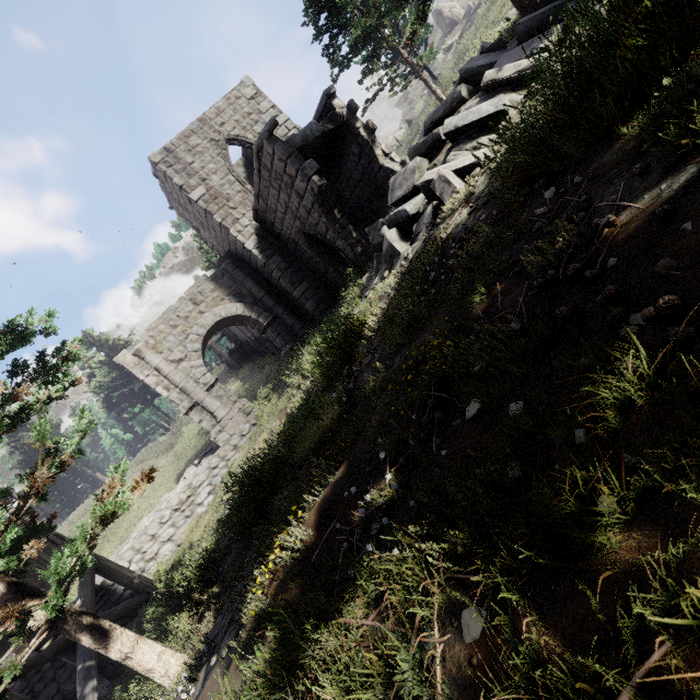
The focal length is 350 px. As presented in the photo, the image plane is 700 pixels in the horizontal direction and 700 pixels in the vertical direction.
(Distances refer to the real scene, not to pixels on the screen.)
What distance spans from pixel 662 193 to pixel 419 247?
176 inches

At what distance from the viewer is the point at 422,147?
7.41 meters

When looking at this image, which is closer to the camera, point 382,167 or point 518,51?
point 518,51

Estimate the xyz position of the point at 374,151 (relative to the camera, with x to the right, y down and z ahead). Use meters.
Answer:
(0.86, -6.93, 12.21)

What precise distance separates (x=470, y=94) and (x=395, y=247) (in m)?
3.35

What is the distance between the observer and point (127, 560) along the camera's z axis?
13617 mm

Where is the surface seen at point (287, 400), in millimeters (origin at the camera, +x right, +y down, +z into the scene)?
(-2116, 1711, 11773)

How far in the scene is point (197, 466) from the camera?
59.9 feet

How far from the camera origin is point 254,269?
17.5 m

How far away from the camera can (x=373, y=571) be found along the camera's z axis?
2182mm

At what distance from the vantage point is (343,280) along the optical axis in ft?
47.1

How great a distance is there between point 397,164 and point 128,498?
12.3 meters

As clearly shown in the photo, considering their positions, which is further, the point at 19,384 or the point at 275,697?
the point at 19,384

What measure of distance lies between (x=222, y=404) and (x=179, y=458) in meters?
12.9

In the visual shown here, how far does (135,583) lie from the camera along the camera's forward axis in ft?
34.5

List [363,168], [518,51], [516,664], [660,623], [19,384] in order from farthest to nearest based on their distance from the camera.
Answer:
[363,168]
[518,51]
[19,384]
[516,664]
[660,623]

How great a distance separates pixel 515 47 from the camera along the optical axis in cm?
673

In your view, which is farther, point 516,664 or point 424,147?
point 424,147

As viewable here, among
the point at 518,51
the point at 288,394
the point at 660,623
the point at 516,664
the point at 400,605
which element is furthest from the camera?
the point at 288,394

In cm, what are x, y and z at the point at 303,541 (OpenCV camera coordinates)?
(-39, 162, 295)

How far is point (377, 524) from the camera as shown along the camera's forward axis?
2.27 m

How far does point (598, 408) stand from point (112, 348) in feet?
145

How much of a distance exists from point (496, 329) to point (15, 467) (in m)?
61.9
